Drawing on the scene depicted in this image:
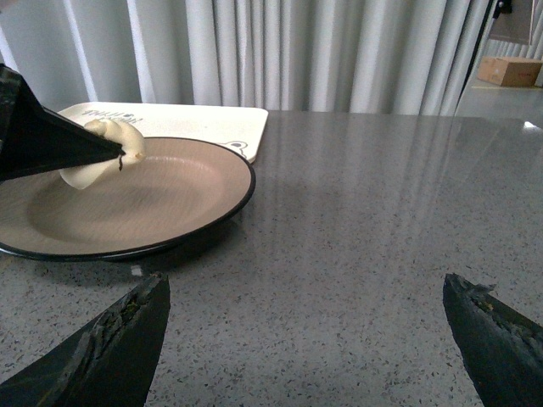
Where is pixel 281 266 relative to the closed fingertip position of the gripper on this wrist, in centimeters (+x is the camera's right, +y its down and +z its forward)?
(0.0, 2.7, 18.1)

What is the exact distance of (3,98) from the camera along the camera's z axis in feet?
0.59

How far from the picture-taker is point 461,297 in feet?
0.30

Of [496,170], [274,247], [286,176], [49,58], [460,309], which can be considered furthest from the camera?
[49,58]

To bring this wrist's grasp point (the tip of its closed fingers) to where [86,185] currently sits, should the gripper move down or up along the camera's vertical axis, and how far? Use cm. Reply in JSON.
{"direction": "up", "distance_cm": 4.0}

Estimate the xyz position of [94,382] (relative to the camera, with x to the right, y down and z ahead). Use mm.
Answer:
(-35, 34, 65)

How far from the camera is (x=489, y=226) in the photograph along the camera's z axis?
34.2 cm

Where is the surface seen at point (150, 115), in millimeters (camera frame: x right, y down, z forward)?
(-235, -178, 652)

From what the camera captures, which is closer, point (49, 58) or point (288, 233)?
point (288, 233)

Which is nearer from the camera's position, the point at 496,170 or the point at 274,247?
the point at 274,247

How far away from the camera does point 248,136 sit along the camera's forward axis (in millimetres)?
559

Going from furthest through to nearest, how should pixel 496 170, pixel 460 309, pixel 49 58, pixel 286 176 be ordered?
pixel 49 58
pixel 496 170
pixel 286 176
pixel 460 309

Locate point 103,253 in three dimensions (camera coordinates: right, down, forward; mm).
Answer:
(-107, 29, 213)

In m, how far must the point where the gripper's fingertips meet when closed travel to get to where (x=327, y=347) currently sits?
0.14

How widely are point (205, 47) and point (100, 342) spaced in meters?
0.68

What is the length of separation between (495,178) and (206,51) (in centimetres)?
54.5

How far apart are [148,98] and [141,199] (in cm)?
46.7

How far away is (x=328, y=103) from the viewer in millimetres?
718

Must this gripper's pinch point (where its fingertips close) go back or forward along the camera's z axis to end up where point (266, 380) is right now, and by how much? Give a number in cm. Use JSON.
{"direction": "forward", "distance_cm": 9.5}

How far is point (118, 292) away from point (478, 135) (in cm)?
62.8

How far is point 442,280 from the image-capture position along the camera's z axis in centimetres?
27.1

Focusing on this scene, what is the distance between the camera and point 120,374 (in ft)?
0.24

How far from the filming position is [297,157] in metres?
0.49

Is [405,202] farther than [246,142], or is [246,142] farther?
[246,142]

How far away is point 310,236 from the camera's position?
0.32 meters

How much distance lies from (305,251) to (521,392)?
229mm

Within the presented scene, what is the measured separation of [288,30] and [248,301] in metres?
0.56
